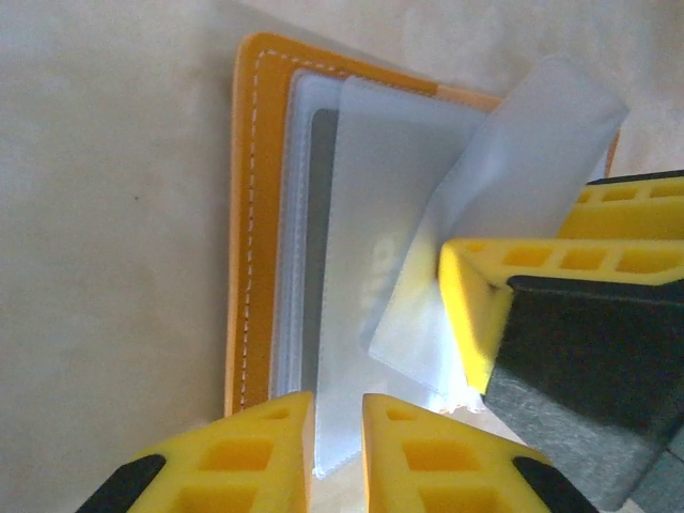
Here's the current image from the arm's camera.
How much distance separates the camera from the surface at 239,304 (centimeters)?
8.5 cm
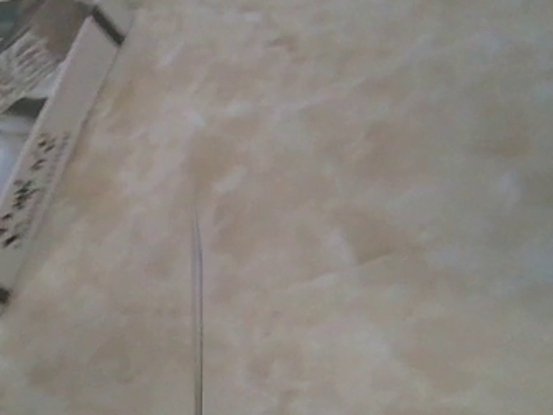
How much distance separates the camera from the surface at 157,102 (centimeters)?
46.7 cm
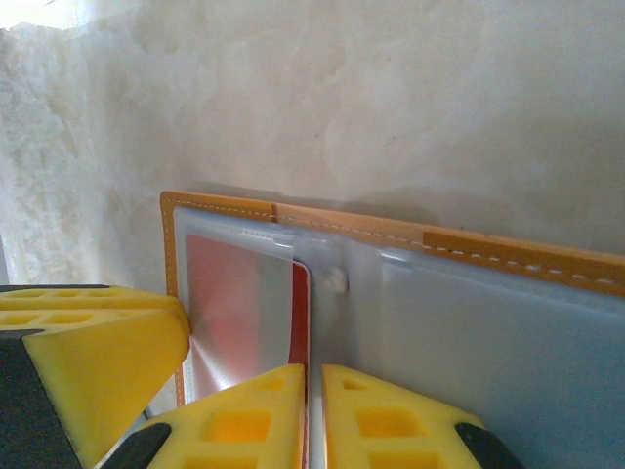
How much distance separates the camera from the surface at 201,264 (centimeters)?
12.5 cm
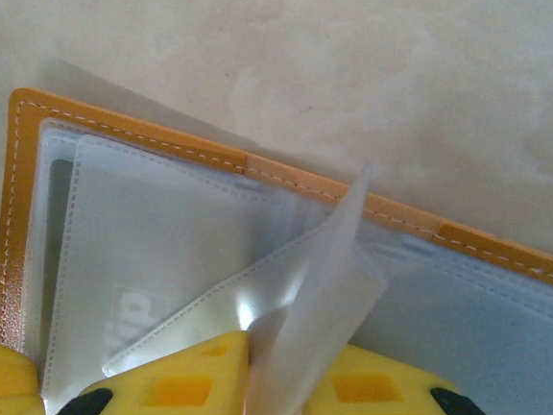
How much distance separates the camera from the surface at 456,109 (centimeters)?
7.6 cm
